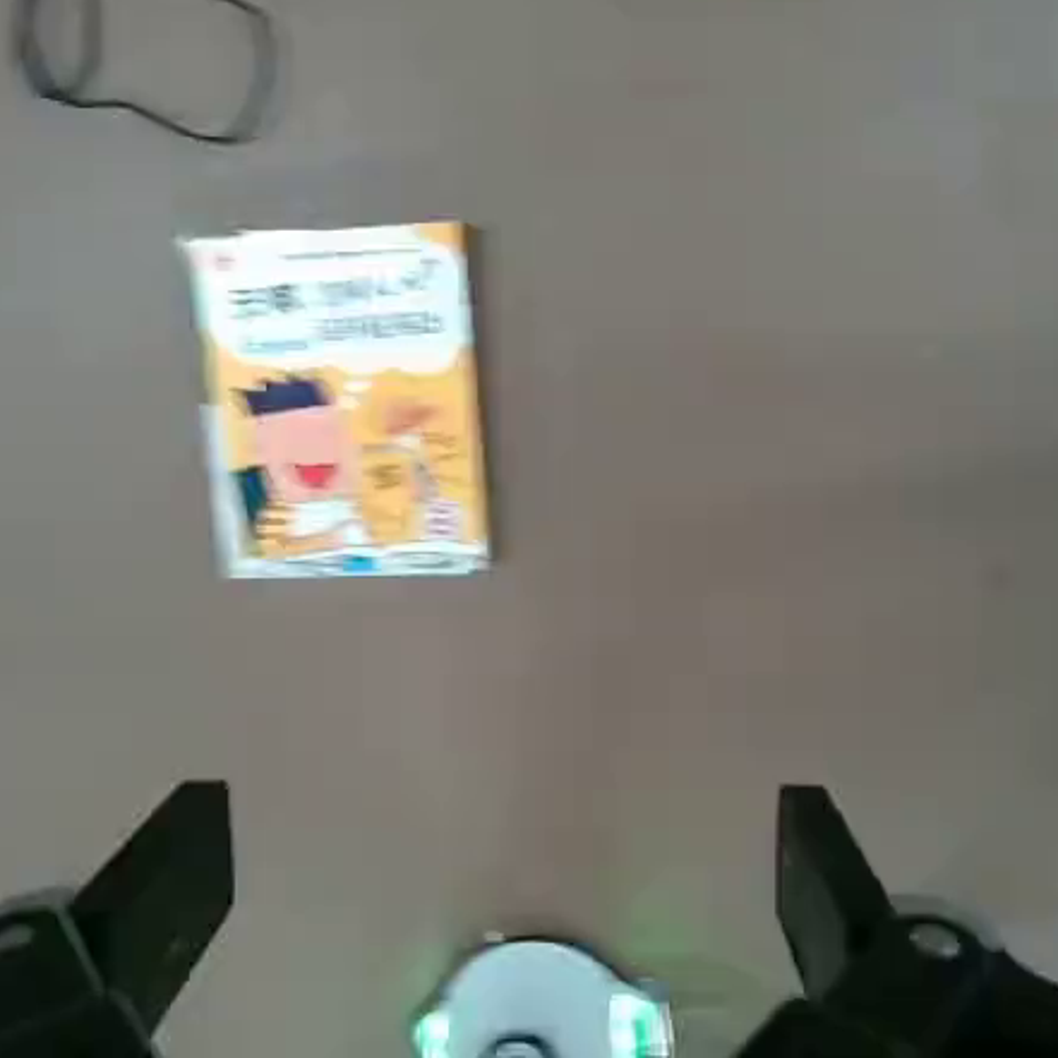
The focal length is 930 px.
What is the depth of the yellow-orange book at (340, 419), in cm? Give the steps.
True size ≈ 23.2 cm
Edges: (325, 232), (354, 573)
Apparent size = √((354 − 325)² + (573 − 232)²) = 342 px
Depth = focal length × true size / apparent size = 930 × 23.2 / 342 = 63.1 cm
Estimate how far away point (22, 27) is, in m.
0.601
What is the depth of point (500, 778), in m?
0.719
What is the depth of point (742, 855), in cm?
73.1
